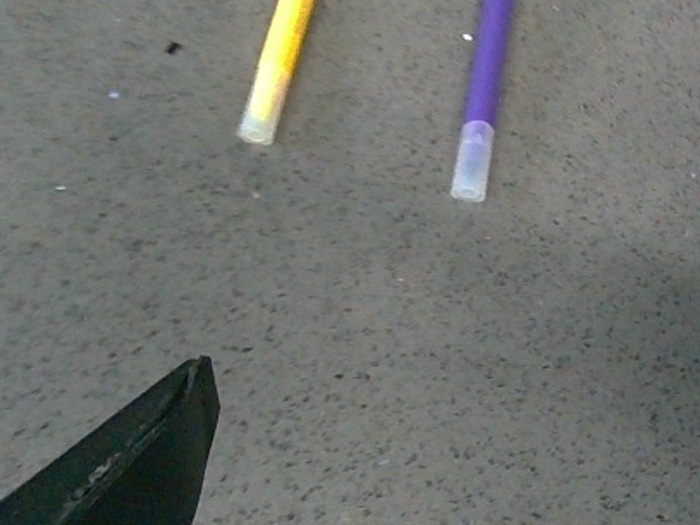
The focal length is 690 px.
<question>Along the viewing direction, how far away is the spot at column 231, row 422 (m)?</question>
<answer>approx. 0.278 m</answer>
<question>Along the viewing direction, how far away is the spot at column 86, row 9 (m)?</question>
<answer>approx. 0.349 m</answer>
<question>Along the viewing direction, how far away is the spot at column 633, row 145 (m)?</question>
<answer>approx. 0.319 m</answer>
